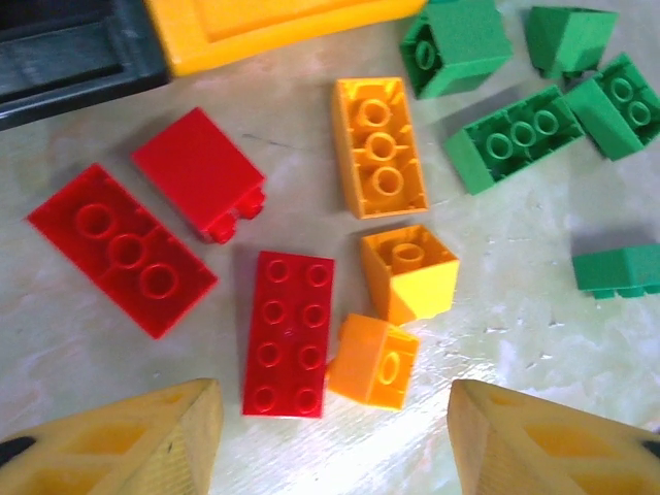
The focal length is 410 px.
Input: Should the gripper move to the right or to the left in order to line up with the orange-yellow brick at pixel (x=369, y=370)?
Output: right
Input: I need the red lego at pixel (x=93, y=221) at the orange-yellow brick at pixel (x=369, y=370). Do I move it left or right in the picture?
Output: right
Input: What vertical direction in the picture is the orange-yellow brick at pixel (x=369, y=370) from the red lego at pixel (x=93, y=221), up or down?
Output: down
